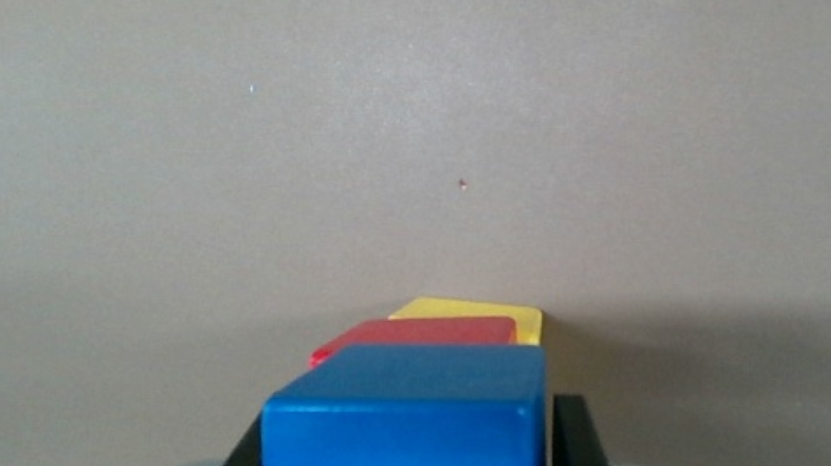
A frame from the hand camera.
Say how far the tool tip is from the blue block.
Answer:
approximately 4.9 centimetres
